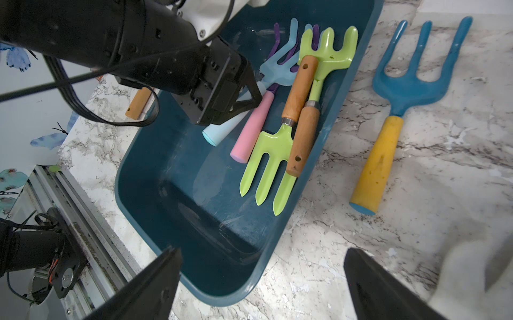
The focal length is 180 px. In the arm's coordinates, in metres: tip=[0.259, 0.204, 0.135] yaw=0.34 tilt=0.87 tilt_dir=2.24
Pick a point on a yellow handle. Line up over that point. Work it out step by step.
Yellow handle: pixel (367, 195)
Going straight down, the gripper lands at: (298, 243)
Error right in the image: about 0.075 m
Error up in the image: about 0.044 m
Image right, in the arm's axes = (cos(yaw), sin(yaw)) = (cos(0.34), sin(0.34)) = (0.943, 0.333)
Image up, in the arm's axes = (-sin(yaw), cos(yaw)) = (-0.333, 0.943)
Move = error right * image right + error up * image up = 0.075 * (0.943, 0.333) + 0.044 * (-0.333, 0.943) = (0.056, 0.066) m
New position = tip + move = (0.259, 0.204) + (0.056, 0.066) = (0.315, 0.270) m
Length of the move = sqrt(0.056^2 + 0.066^2) = 0.087 m
Lined up already (within 0.02 m)? 0.087 >= 0.02, so no
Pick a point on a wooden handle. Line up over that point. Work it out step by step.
Wooden handle: pixel (303, 80)
Going straight down, the gripper lands at: (298, 243)
Error right in the image: about 0.027 m
Error up in the image: about 0.171 m
Image right, in the arm's axes = (cos(yaw), sin(yaw)) = (cos(0.34), sin(0.34)) = (0.943, 0.333)
Image up, in the arm's axes = (-sin(yaw), cos(yaw)) = (-0.333, 0.943)
Move = error right * image right + error up * image up = 0.027 * (0.943, 0.333) + 0.171 * (-0.333, 0.943) = (-0.031, 0.170) m
New position = tip + move = (0.259, 0.204) + (-0.031, 0.170) = (0.228, 0.374) m
Length of the move = sqrt((-0.031)^2 + 0.170^2) = 0.173 m
Lined up already (within 0.02 m)? 0.173 >= 0.02, so no
